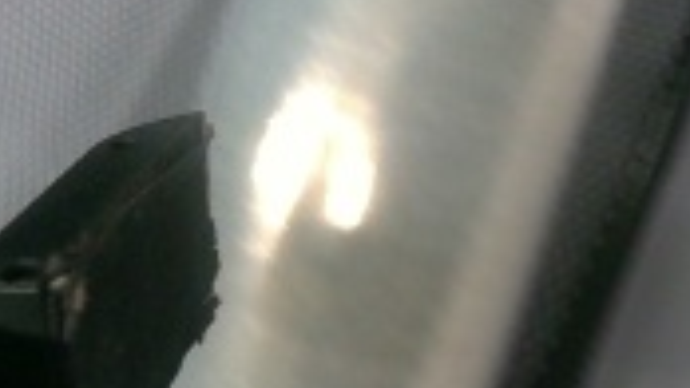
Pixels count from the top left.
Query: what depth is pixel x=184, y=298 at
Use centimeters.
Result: 9.4
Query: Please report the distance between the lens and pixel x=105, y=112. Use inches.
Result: 10.8
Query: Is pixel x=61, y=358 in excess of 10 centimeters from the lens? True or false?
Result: false
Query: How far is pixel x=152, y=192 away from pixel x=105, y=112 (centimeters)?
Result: 19.8
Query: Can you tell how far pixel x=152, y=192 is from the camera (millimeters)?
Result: 86
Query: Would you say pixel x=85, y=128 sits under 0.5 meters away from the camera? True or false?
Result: true
